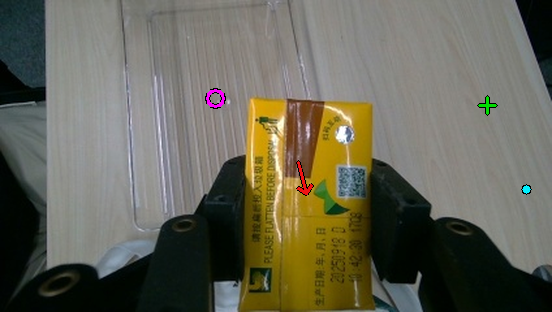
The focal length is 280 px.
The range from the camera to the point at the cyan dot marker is 32.6 cm.
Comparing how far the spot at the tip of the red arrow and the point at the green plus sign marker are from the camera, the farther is the point at the green plus sign marker.
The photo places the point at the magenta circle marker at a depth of 31.8 cm.
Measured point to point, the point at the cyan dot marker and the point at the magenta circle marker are 37.5 cm apart.
